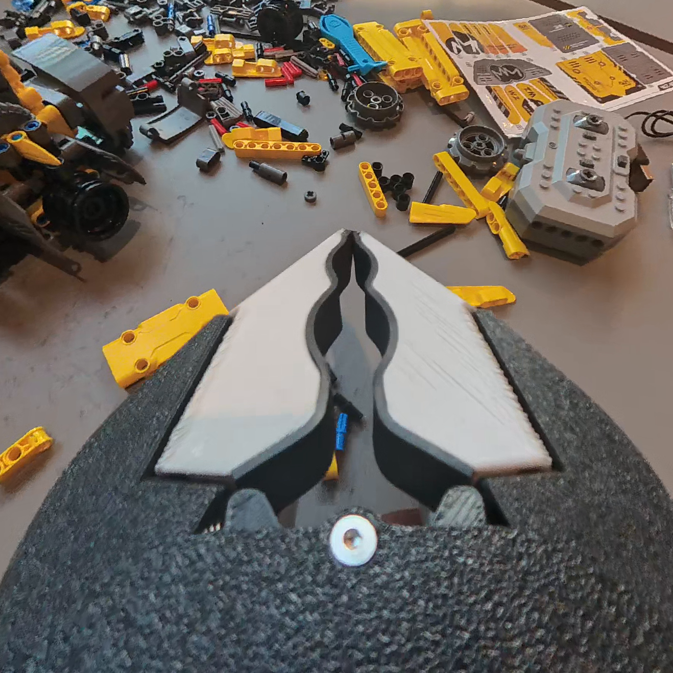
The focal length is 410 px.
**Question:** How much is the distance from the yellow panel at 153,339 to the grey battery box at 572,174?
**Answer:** about 232 mm

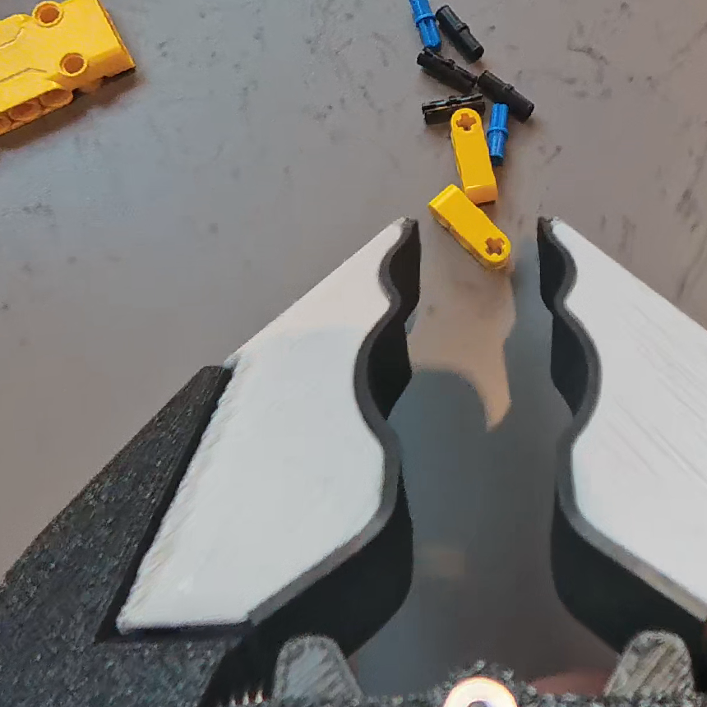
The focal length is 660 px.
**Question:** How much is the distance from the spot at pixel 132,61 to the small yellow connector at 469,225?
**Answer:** about 98 mm

